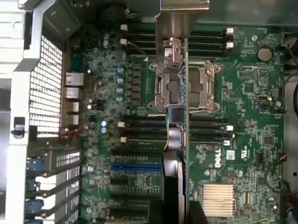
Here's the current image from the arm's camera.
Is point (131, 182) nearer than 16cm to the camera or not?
no

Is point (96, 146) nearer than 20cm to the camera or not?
no

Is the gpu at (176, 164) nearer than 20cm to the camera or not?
yes

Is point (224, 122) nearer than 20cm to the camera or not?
no

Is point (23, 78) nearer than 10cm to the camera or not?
no

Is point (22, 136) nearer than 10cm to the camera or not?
no

